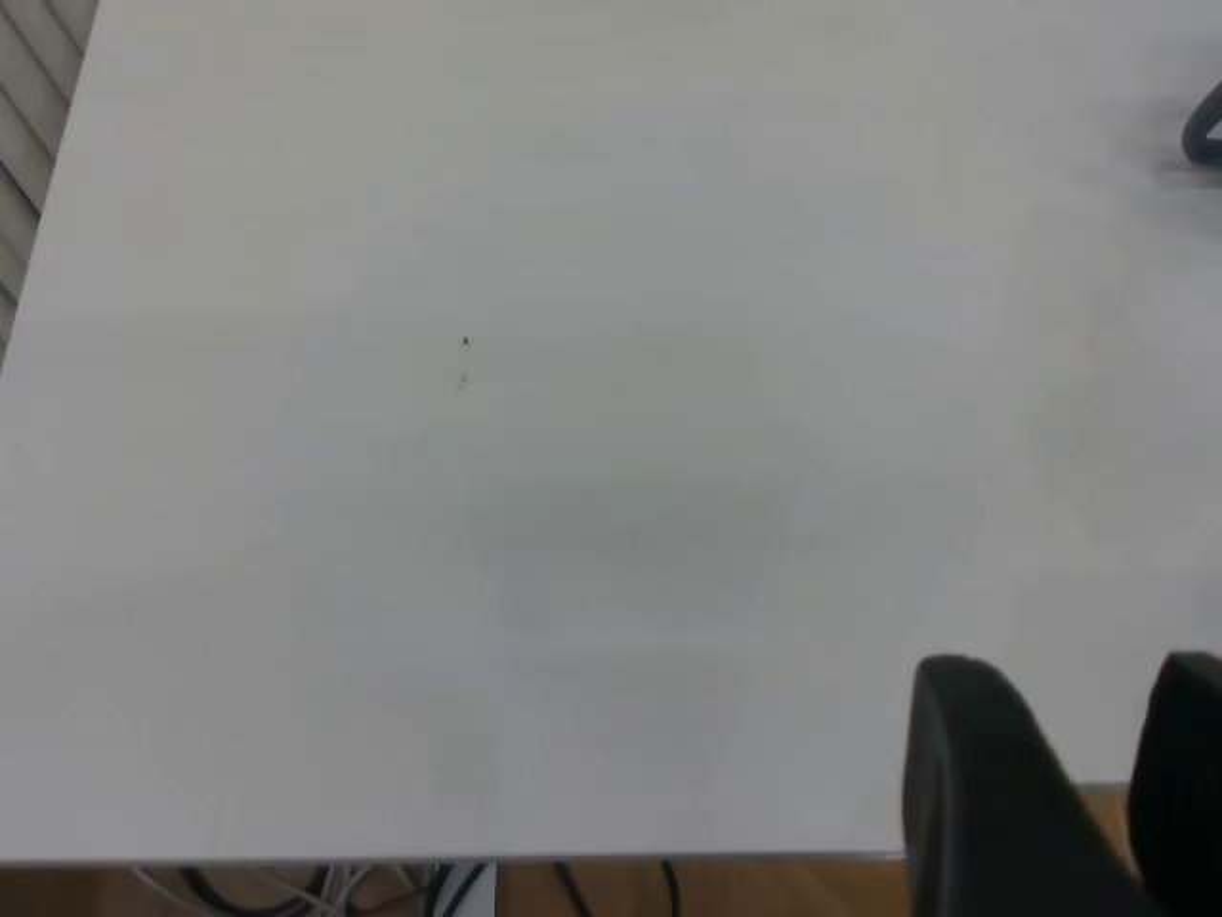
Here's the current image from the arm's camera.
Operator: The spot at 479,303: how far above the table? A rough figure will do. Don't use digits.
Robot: Zero centimetres.
